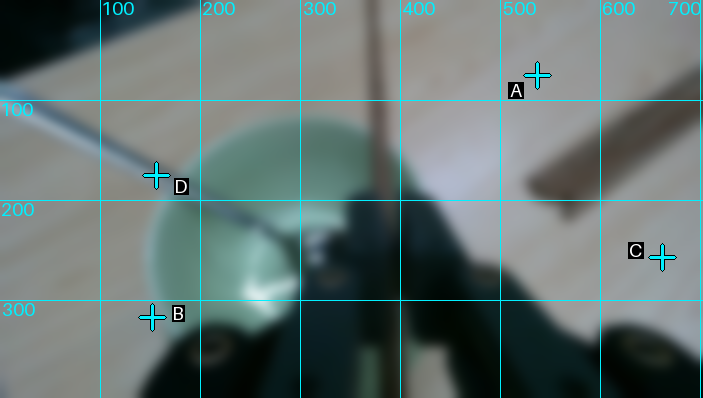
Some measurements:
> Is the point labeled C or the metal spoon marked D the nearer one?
the metal spoon marked D
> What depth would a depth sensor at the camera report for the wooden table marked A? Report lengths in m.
~0.292 metres
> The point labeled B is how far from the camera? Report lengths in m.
~0.205 metres
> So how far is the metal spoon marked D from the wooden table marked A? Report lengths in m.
~0.289 metres
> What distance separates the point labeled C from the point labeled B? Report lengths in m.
~0.298 metres
